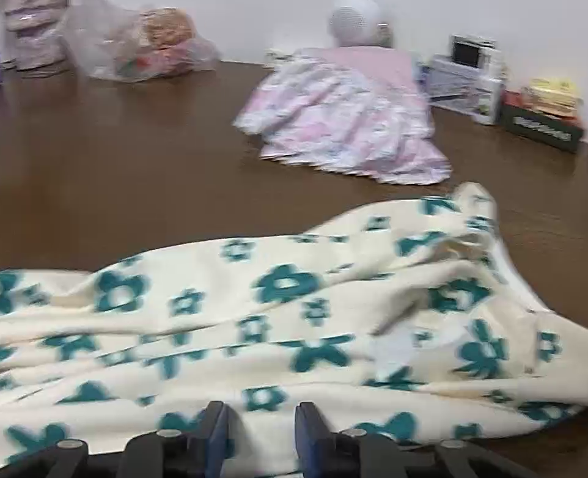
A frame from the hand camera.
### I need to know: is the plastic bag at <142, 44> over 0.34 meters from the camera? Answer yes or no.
yes

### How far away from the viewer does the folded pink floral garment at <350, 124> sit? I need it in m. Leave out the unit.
0.380

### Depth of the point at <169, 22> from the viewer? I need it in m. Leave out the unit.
0.633

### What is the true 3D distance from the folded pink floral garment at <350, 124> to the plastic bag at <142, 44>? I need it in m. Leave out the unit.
0.400

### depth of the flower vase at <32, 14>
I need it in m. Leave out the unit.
0.739

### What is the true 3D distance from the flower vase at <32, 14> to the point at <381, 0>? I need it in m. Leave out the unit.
0.675

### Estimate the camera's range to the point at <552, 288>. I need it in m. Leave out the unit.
0.249

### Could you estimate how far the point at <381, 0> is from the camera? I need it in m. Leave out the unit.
0.571

